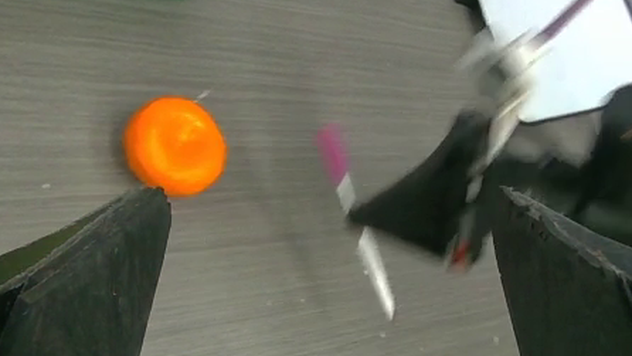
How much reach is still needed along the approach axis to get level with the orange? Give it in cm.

19.3cm

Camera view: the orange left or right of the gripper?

left

